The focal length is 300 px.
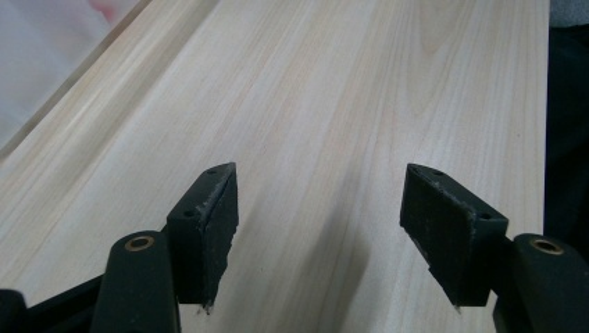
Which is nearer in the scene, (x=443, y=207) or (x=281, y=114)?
(x=443, y=207)

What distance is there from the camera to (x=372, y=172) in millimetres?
136

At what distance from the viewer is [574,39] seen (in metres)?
0.25

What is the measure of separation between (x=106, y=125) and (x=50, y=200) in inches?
1.43

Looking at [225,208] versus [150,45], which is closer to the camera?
[225,208]

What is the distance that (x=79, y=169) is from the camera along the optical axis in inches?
4.78

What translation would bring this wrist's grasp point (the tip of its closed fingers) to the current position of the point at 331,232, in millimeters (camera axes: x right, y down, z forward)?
(5, 19, 10)

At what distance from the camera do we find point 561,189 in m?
0.20

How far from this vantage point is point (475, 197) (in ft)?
0.24

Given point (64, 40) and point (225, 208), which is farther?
point (64, 40)

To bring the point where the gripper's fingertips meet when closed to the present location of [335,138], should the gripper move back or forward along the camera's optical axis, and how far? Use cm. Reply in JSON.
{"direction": "forward", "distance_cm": 2.7}

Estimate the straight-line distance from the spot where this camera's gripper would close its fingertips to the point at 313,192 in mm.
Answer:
16

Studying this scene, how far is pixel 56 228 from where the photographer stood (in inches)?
4.43

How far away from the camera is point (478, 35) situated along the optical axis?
17.6 centimetres

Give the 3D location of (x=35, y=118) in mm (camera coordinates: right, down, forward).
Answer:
(-107, -20, 124)

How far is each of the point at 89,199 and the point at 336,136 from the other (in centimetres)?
10.6

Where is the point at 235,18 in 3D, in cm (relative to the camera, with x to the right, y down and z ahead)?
(-3.1, -7.9, 16.0)

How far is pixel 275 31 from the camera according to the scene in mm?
160

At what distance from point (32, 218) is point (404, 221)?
0.442 ft

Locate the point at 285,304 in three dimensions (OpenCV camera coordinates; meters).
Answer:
(-0.003, 0.051, 0.112)

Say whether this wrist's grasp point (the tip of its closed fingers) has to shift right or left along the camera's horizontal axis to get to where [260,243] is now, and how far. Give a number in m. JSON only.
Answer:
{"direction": "left", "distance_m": 0.023}

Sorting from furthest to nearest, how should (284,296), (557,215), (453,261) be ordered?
(557,215) → (284,296) → (453,261)

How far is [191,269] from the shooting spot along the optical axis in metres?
0.06

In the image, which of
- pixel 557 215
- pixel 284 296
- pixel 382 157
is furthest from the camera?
pixel 557 215

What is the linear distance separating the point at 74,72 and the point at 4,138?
0.04 metres

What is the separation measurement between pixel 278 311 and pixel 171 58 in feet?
0.41

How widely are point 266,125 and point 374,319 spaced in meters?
0.09
